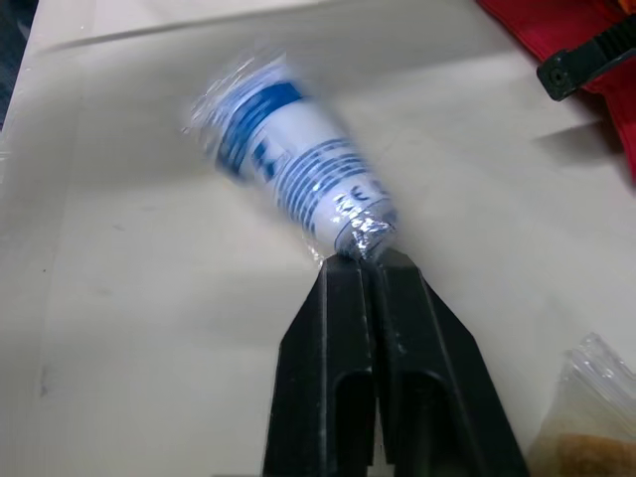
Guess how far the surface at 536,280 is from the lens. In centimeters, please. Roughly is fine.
10 centimeters
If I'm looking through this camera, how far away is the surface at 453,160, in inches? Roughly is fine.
5 inches
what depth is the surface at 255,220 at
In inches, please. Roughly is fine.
4 inches
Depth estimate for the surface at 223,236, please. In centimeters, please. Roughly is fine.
11 centimeters
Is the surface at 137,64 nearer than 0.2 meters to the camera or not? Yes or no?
yes
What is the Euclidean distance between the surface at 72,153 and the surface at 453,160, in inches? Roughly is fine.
5 inches
